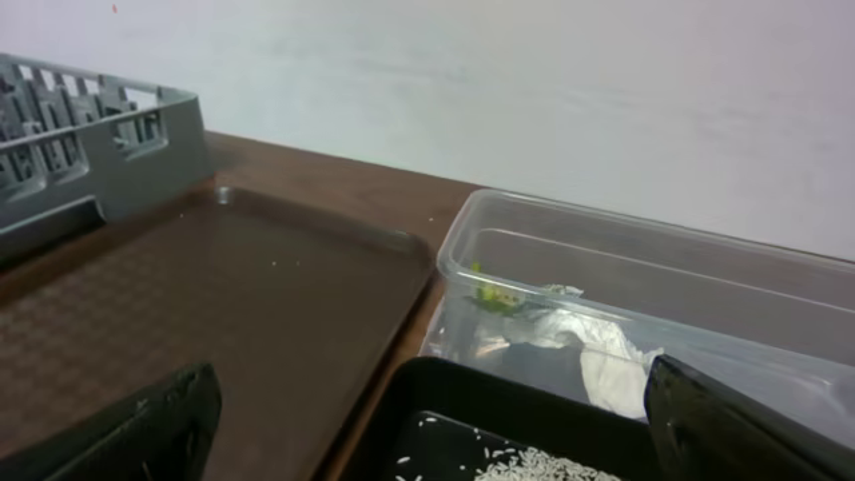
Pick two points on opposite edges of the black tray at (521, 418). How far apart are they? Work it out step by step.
Real size ≈ 14.8 cm
Opposite edges: (372, 419), (631, 419)
Size in pixels = 631 - 372 = 259 px
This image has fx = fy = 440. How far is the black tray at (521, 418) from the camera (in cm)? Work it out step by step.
Distance = focal length × real size / size in pixels = 440 × 14.8 / 259 = 25.1 cm
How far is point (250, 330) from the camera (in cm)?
33.4
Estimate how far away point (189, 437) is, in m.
0.088
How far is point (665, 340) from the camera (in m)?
0.287
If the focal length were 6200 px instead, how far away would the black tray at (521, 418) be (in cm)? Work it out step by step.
Distance = focal length × real size / size in pixels = 6200 × 14.8 / 259 = 354.3 cm
